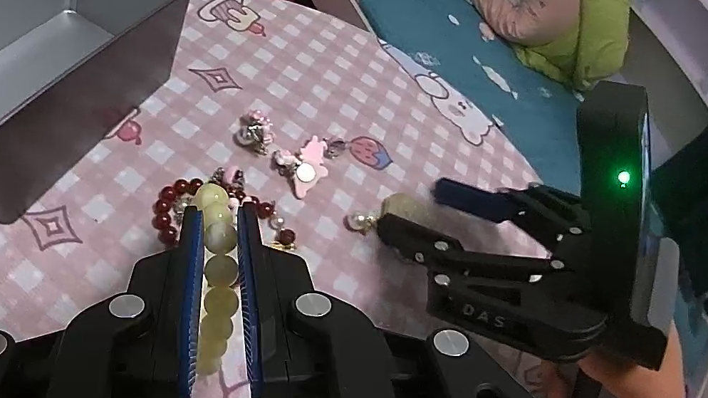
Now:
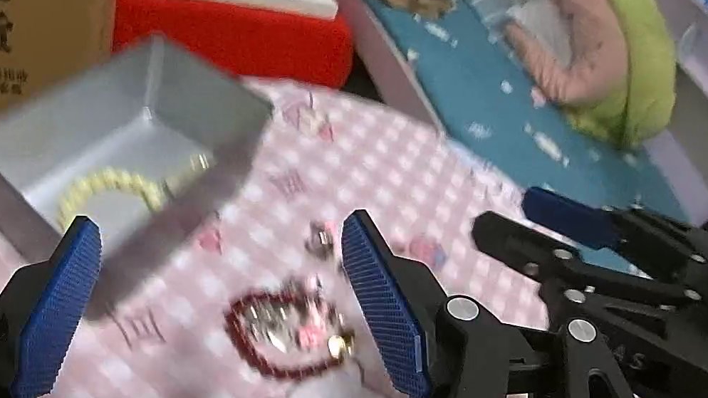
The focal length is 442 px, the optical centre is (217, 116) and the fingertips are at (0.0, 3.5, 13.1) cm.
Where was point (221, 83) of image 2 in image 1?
out of view
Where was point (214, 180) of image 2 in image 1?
[133, 71]
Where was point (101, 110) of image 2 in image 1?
[15, 2]
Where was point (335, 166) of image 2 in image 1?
[268, 63]
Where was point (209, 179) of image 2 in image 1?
[125, 68]
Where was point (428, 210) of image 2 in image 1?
[369, 110]
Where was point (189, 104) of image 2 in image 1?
out of view
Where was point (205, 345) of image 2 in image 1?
[125, 245]
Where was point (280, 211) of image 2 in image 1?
[207, 105]
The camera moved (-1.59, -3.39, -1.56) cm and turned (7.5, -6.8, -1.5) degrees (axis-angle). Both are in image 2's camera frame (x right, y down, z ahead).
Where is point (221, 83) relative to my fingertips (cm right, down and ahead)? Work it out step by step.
Same point in image 1: out of view, so can't triangulate
Estimated depth ≈ 27.1 cm
Right of the camera = (x - centre x) · depth / focal length = (221 - 217) · 27.1 / 442 = 0.2 cm
Down from the camera = (y - centre y) · depth / focal length = (83 - 116) · 27.1 / 442 = -2.0 cm
Offset = (right, down, depth) - fingertips = (0.2, -2.0, 27.1) - (0.0, 3.5, 13.1) = (0.2, -5.5, 14.0) cm
Is that point where the fingertips would close? no
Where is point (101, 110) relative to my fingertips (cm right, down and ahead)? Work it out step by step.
Same point in image 1: (15, 2)
Lens distortion: too large to triangulate
Estimated depth ≈ 27.6 cm
Right of the camera ≈ -7.4 cm
Down from the camera ≈ -0.4 cm
Offset = (right, down, depth) - fingertips = (-7.4, -0.4, 27.6) - (0.0, 3.5, 13.1) = (-7.4, -3.9, 14.5) cm
Is that point where the fingertips would close? no
